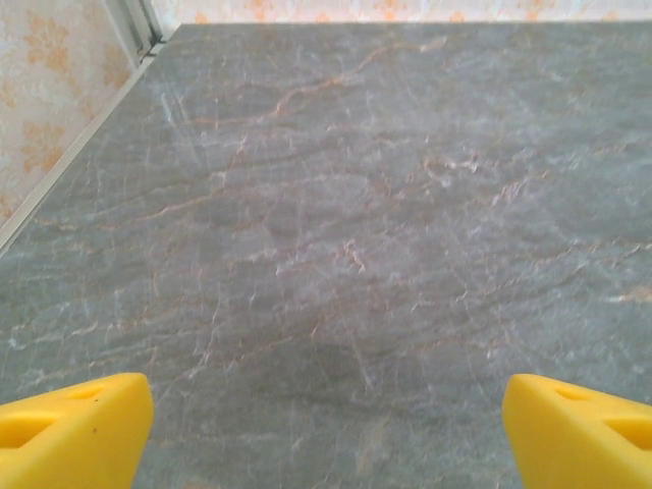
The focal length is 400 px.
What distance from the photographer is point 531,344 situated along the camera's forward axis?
0.641 ft

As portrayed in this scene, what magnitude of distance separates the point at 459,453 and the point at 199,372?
0.127 meters

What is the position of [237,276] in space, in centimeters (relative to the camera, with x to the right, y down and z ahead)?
(-4.8, 1.8, 23.3)

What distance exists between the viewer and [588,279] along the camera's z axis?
0.704 ft

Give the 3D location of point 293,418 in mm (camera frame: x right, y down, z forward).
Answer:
(-12, 79, 183)

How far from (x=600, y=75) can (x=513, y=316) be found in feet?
0.827

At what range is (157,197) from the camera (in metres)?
0.280

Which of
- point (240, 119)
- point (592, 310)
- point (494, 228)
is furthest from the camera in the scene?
point (240, 119)

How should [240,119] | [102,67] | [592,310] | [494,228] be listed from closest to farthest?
[592,310] → [494,228] → [240,119] → [102,67]

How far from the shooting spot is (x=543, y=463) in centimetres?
7.7

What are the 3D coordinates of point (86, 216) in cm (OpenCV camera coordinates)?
(-16.2, -2.0, 27.4)

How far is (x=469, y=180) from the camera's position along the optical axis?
26.6cm

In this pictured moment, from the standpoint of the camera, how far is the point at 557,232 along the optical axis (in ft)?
0.770

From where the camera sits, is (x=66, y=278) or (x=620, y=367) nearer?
(x=620, y=367)

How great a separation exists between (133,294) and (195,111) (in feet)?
0.591

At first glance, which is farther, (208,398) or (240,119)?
(240,119)

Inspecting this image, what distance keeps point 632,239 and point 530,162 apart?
7.8cm

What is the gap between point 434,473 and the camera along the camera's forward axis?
165 millimetres

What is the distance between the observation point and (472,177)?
267mm

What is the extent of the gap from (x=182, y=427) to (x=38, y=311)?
119 mm

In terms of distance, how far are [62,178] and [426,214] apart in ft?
0.879

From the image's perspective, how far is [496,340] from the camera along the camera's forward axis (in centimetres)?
19.8
